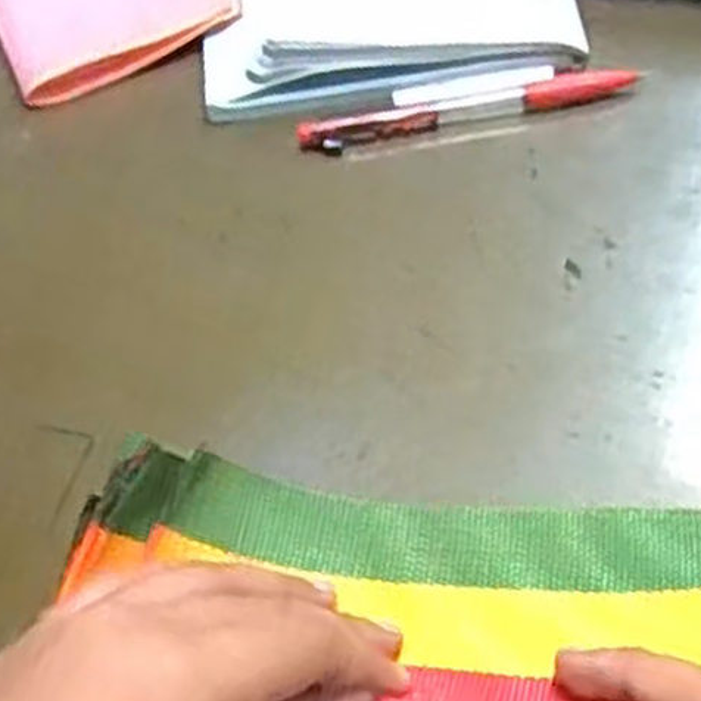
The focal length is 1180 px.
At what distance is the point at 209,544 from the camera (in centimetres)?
33.8

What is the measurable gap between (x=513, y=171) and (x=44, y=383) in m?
0.190

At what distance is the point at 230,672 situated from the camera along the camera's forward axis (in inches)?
9.96

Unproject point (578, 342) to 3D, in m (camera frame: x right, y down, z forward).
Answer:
(0.079, -0.003, 0.403)

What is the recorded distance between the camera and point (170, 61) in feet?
1.649

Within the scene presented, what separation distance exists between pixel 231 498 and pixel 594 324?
0.146 metres

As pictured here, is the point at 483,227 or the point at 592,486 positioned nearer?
the point at 592,486

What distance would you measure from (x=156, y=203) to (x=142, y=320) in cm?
6.1

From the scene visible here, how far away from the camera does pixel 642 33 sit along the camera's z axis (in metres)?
0.483

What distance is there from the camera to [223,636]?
0.861ft

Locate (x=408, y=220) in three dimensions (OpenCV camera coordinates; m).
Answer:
(0.022, -0.049, 0.448)

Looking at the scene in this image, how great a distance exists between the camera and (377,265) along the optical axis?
1.437 ft

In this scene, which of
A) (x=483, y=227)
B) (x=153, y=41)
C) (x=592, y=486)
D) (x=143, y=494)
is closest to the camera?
(x=143, y=494)

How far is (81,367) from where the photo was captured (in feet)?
1.381

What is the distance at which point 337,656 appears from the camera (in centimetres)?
27.8

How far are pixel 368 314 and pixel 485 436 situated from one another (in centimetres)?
6.8

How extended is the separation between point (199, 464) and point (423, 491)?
7.9 cm

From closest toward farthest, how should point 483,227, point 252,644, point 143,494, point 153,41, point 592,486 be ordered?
point 252,644 → point 143,494 → point 592,486 → point 483,227 → point 153,41

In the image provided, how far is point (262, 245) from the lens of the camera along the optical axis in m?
0.453

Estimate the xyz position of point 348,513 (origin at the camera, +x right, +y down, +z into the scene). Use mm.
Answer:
(0, 49, 352)

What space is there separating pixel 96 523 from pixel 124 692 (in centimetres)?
7.3
